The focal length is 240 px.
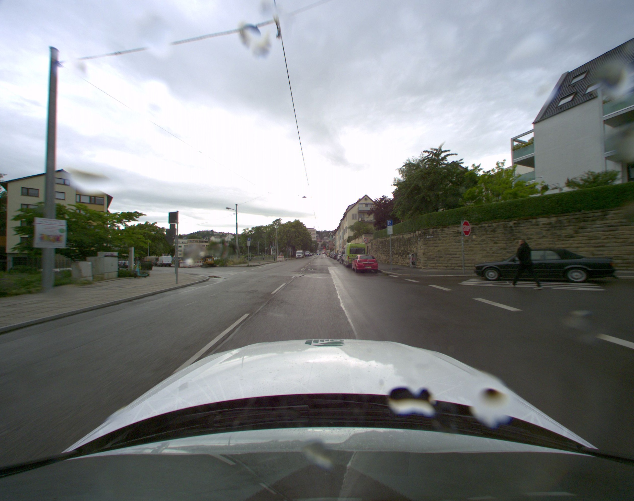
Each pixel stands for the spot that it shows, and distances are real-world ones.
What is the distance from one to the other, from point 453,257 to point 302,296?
41.4ft

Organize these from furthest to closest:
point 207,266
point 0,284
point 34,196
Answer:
point 34,196 > point 207,266 > point 0,284

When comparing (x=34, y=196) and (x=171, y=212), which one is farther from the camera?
(x=34, y=196)

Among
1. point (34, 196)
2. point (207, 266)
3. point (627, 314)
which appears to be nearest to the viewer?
point (627, 314)

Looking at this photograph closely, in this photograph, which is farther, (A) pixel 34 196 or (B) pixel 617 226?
(A) pixel 34 196

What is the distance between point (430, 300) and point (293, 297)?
4.25m

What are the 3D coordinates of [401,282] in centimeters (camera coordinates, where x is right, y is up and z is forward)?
(368, -152, 1085)

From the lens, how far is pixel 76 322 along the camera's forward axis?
18.6 feet

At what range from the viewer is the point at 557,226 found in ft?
41.8

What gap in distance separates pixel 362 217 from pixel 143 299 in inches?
2492

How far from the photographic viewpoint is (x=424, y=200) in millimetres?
19433

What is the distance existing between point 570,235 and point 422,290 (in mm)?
10331

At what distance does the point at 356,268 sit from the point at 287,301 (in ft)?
38.3

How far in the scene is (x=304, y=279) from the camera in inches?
509

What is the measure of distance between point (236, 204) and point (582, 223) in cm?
3886

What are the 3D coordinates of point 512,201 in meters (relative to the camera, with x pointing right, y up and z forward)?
(11.49, 2.81, 14.29)

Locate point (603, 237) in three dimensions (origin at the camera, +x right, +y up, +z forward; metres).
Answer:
(13.75, 0.57, 11.56)

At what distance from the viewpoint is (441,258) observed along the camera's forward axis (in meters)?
16.7

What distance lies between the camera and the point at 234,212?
38.9 metres

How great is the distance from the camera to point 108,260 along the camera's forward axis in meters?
13.9

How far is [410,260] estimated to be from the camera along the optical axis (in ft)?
63.3

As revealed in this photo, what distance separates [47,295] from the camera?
8.83 metres

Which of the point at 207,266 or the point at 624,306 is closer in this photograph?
the point at 624,306
